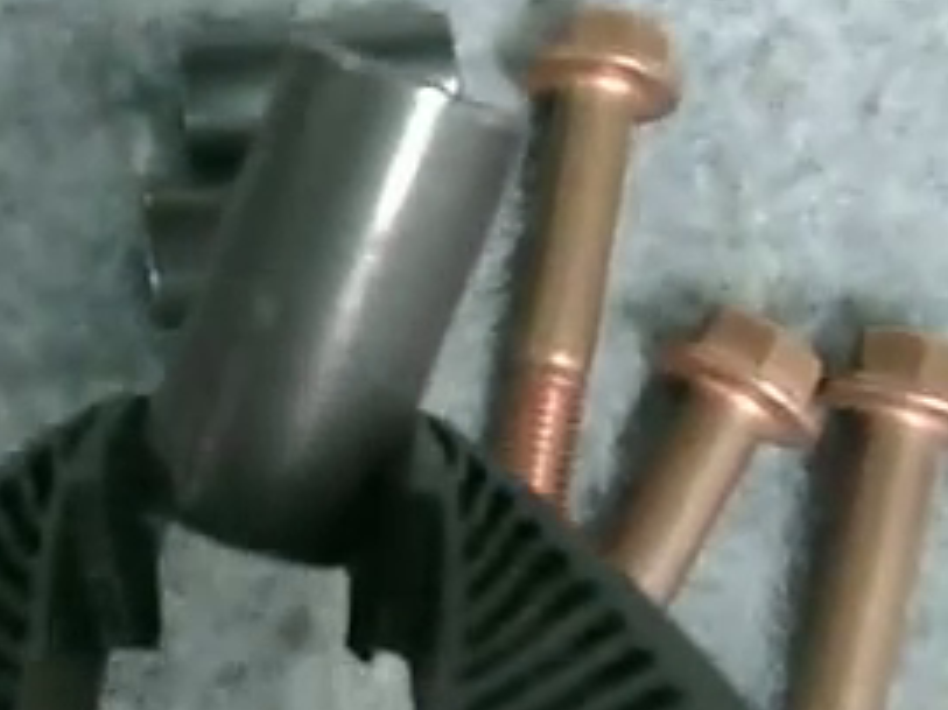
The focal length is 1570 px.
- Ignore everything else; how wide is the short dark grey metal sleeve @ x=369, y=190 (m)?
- 0.02m.
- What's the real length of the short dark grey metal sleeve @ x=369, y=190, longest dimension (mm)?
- 38mm.
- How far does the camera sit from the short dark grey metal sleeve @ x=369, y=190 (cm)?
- 12cm.
